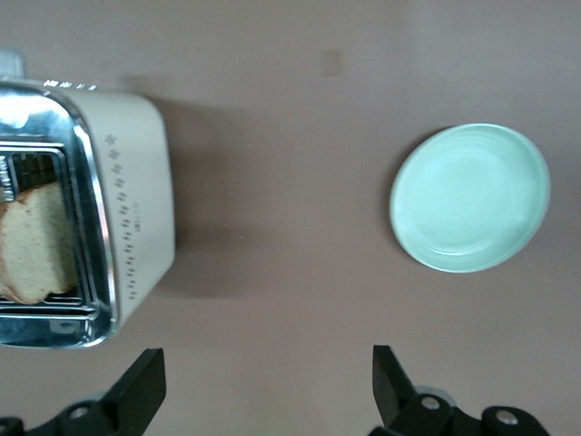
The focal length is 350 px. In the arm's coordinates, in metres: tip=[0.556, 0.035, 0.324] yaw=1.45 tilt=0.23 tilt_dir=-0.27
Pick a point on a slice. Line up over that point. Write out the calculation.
Slice: at (37, 256)
Going straight down, the gripper lands at: (293, 193)
Error right in the picture ~ -0.218 m
Error up in the picture ~ -0.009 m
Picture right, in the arm's axes = (cos(yaw), sin(yaw)) = (cos(1.45), sin(1.45)) = (0.121, 0.993)
Picture up, in the arm's axes = (-sin(yaw), cos(yaw)) = (-0.993, 0.121)
Move = error right * picture right + error up * picture up = -0.218 * (0.121, 0.993) + (-0.009) * (-0.993, 0.121) = (-0.017, -0.218) m
New position = tip + move = (0.556, 0.035) + (-0.017, -0.218) = (0.539, -0.183) m
Distance to move = sqrt((-0.017)**2 + (-0.218)**2) = 0.219 m
Lined up before moving (within 0.02 m)? 0.219 >= 0.02, so no
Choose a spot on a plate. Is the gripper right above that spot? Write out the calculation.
Plate: at (470, 191)
Going straight down, the gripper lands at: (293, 193)
Error right in the picture ~ 0.236 m
Error up in the picture ~ 0.000 m
Picture right, in the arm's axes = (cos(yaw), sin(yaw)) = (cos(1.45), sin(1.45)) = (0.121, 0.993)
Picture up, in the arm's axes = (-sin(yaw), cos(yaw)) = (-0.993, 0.121)
Move = error right * picture right + error up * picture up = 0.236 * (0.121, 0.993) + 0.000 * (-0.993, 0.121) = (0.029, 0.234) m
New position = tip + move = (0.556, 0.035) + (0.029, 0.234) = (0.585, 0.269) m
Distance to move = sqrt(0.029**2 + 0.234**2) = 0.236 m
Lined up (within 0.02 m)? 0.236 >= 0.02, so no
